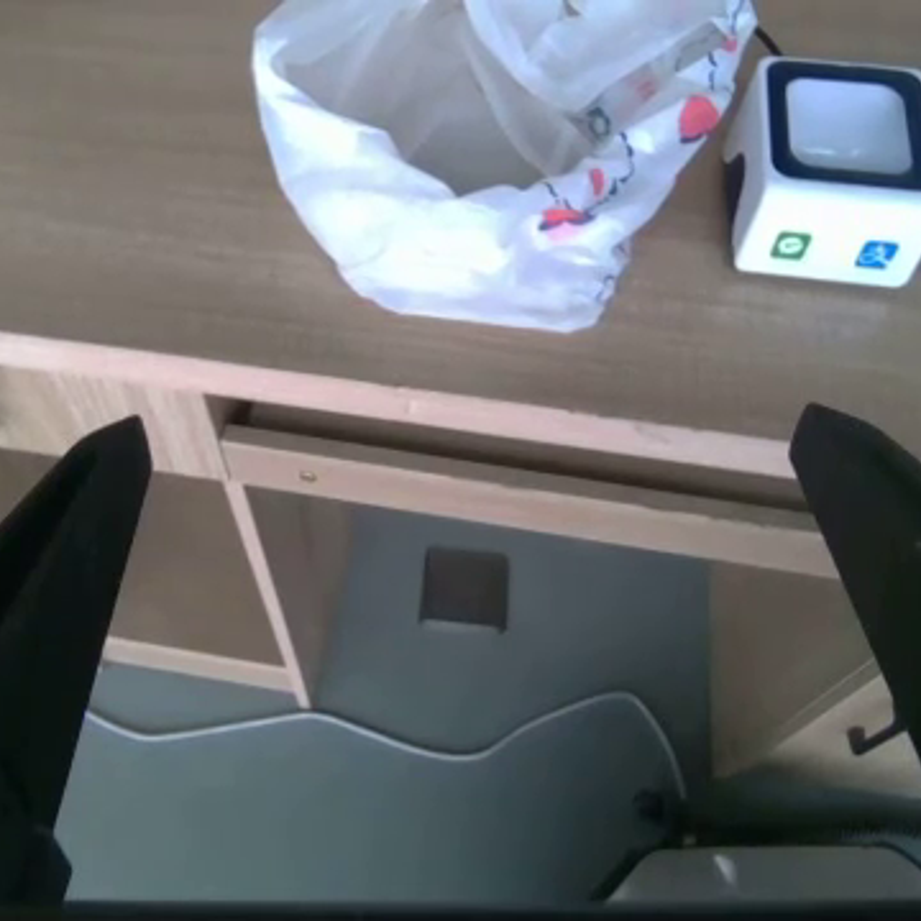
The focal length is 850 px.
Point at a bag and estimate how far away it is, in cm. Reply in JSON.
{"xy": [487, 126], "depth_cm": 53.7}
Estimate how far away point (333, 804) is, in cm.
100.6
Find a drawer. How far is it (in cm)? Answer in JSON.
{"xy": [34, 408], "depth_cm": 53.7}
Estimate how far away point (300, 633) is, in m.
0.919
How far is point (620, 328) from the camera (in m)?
0.457
